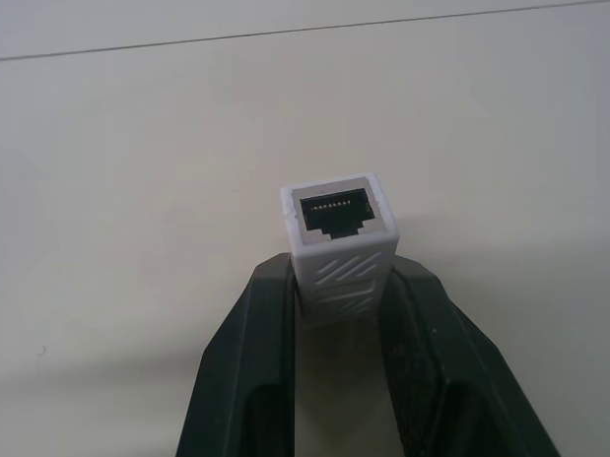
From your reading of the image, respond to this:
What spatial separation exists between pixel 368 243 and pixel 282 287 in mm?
19

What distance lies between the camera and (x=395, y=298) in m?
0.08

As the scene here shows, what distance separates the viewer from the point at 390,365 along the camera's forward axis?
0.269 feet

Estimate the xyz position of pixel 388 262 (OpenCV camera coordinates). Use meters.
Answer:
(0.017, 0.007, 0.079)

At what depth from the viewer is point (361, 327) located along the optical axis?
9.3cm

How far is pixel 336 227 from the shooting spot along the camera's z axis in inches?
2.93

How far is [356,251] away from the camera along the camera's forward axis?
74mm

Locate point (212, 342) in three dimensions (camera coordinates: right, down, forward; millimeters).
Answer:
(-15, 19, 64)

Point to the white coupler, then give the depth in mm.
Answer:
(340, 233), 74 mm

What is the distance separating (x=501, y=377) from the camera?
0.06 meters

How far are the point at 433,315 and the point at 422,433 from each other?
0.02 metres

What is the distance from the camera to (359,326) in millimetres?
93

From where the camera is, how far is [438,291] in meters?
0.07
